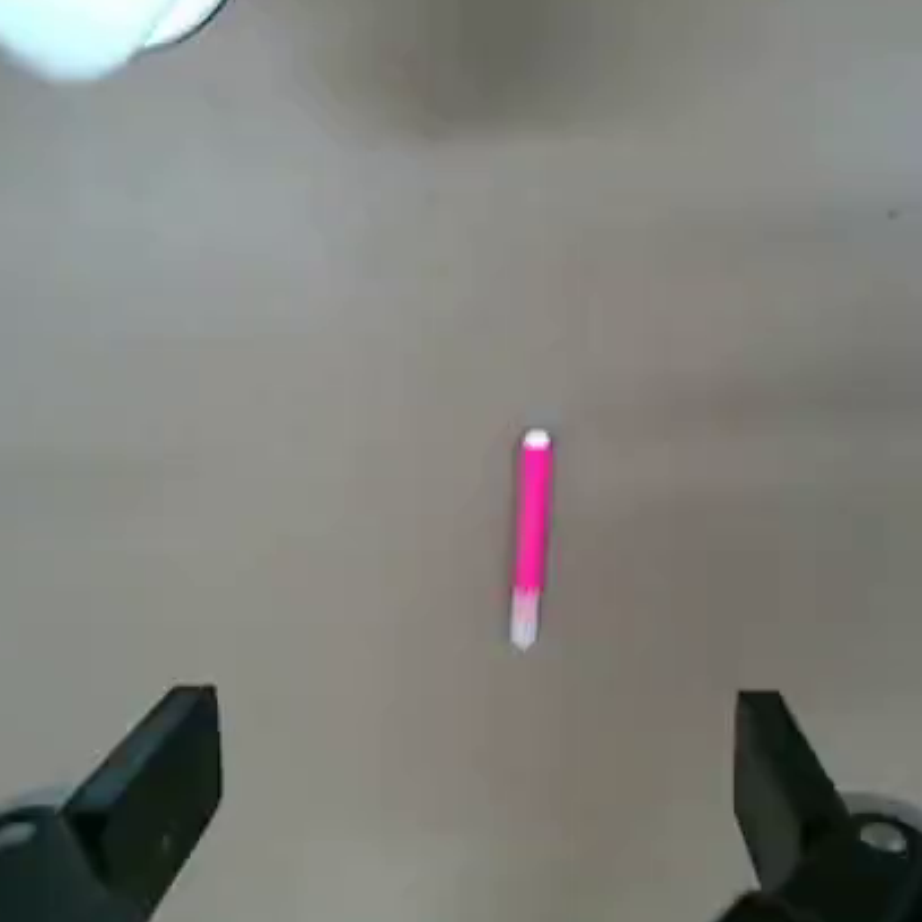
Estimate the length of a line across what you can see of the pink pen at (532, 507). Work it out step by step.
Actual size ~ 13.8 cm
Edge pixels: (526, 649), (536, 429)
Size in the image = sqrt((536 - 526)**2 + (649 - 429)**2) = 220 px
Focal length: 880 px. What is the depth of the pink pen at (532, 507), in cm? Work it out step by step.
Distance = focal length * actual size / size in the image = 880 * 13.8 / 220 = 55.2 cm
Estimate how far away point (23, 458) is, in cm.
51.7
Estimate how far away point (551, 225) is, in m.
0.487
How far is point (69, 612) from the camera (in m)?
0.540
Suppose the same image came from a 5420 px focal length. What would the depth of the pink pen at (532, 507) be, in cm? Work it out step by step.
Distance = focal length * actual size / size in the image = 5420 * 13.8 / 220 = 340.0 cm
